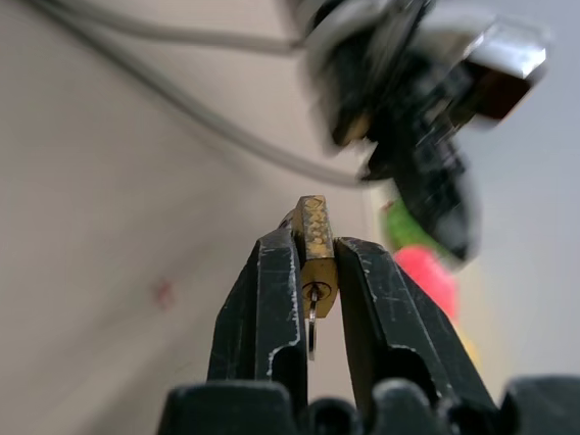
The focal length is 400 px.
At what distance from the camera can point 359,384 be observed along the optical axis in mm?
74

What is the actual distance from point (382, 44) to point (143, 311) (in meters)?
0.163

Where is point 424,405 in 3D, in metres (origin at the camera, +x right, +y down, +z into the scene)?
(0.019, 0.027, 0.058)

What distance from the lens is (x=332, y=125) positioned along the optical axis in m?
0.181

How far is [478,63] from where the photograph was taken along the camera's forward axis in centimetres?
18.9

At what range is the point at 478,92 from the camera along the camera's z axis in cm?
20.0

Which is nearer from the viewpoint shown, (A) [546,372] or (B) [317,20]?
(B) [317,20]

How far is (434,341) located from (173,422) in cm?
4.1

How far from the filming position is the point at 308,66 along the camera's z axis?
20.6cm

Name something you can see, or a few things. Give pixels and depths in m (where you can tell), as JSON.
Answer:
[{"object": "key", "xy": [311, 323]}, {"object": "brass padlock", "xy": [316, 248], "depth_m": 0.098}]

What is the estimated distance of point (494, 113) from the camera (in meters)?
0.206

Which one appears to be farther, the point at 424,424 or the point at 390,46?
the point at 390,46

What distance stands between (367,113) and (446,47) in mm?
50

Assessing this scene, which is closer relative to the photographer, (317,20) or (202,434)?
(202,434)

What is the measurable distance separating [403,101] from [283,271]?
0.421 ft

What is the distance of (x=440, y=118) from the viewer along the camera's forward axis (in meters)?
0.177

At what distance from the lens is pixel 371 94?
0.175 m

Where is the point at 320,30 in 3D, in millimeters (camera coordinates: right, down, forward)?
(15, -90, 198)
